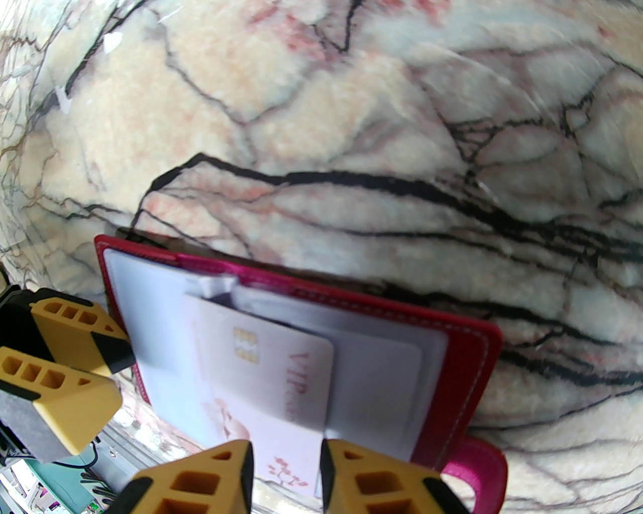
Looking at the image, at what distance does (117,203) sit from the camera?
0.129 meters

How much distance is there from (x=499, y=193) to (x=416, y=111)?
0.025m

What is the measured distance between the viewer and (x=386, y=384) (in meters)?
0.081

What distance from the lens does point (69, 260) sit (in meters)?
0.178

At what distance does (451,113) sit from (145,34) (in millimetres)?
107

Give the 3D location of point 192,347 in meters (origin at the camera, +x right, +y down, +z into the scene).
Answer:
(-0.035, 0.032, 0.116)

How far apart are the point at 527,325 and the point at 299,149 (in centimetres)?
7.2

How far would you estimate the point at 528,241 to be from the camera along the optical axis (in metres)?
0.060

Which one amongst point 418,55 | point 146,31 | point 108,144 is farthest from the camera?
point 108,144

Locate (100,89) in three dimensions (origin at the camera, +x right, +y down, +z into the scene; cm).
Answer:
(-8.3, -7.5, 11.5)

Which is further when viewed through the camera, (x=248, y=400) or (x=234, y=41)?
(x=248, y=400)

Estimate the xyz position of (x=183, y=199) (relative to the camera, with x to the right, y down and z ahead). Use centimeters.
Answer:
(-3.6, -2.0, 10.7)

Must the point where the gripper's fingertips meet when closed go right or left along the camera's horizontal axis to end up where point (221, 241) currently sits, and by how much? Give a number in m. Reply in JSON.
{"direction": "left", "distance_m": 0.024}

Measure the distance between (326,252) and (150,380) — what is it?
0.114 metres

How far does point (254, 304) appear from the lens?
3.79 inches

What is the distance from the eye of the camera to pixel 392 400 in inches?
3.22

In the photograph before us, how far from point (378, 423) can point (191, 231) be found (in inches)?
3.33

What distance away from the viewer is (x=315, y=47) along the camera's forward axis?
7.0cm

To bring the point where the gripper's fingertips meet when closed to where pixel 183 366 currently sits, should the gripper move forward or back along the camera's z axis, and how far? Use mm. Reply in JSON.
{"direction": "forward", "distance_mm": 33}

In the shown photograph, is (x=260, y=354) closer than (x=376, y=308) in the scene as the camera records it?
No

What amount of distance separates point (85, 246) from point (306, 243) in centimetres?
13.4

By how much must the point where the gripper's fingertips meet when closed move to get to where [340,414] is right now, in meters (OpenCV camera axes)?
(0.013, -0.003, 0.002)

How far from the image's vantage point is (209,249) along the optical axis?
0.108 meters

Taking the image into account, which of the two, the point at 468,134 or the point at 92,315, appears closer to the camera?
the point at 468,134

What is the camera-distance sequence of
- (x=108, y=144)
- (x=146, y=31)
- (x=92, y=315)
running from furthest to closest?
(x=92, y=315) → (x=108, y=144) → (x=146, y=31)

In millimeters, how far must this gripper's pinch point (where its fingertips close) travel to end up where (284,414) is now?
14

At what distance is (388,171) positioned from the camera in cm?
7.2
